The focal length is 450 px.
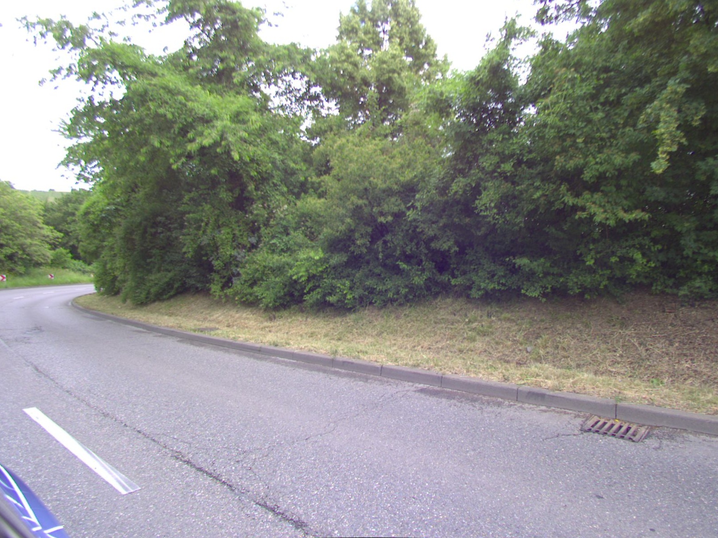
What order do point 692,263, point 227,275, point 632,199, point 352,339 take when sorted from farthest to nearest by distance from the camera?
point 227,275 → point 352,339 → point 692,263 → point 632,199

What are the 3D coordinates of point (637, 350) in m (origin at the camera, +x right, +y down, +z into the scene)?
(3.70, 1.05, 5.85)

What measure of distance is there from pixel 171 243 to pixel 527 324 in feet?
51.9

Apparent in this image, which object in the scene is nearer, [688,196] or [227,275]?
[688,196]

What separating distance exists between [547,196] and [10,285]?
169 feet

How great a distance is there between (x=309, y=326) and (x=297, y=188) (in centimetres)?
746

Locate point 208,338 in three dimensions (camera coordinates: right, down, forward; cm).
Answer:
(-328, 148, 989)

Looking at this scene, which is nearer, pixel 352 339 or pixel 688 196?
pixel 688 196

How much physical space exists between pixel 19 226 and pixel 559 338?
60.5m

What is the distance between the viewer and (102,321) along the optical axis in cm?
1540

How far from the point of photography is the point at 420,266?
30.7 ft

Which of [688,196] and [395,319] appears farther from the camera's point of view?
[395,319]

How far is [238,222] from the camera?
13531 millimetres

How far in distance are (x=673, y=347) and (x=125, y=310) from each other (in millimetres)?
18984

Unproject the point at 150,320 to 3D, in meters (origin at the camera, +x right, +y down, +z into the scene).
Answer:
(-6.27, 1.51, 13.69)

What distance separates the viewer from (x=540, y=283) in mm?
7190

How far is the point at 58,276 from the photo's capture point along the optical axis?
56.2m

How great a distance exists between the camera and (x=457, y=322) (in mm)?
8021

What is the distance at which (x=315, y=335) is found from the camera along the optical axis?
960cm

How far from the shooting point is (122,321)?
1452cm

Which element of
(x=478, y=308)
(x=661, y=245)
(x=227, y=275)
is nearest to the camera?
(x=661, y=245)

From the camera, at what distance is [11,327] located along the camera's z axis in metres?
13.7

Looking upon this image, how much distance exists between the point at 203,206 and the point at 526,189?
390 inches
